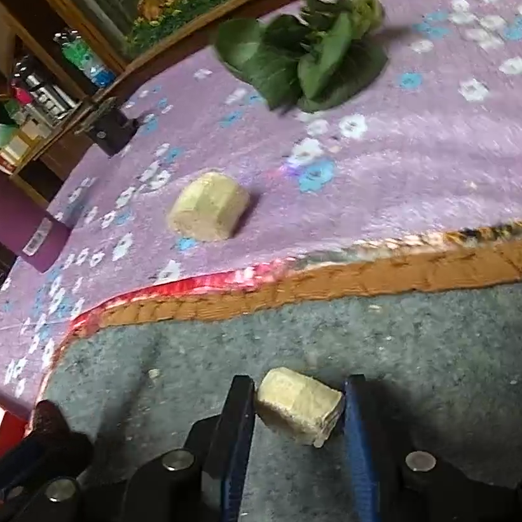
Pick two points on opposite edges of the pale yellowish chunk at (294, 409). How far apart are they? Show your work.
Physical size: about 1.9 cm
Edges: (284, 430), (311, 377)
Size in the image = sqrt((311 - 284)^2 + (430 - 377)^2) = 59 px
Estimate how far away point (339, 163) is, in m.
0.210
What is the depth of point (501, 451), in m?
0.098
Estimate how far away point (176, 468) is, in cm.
7.3
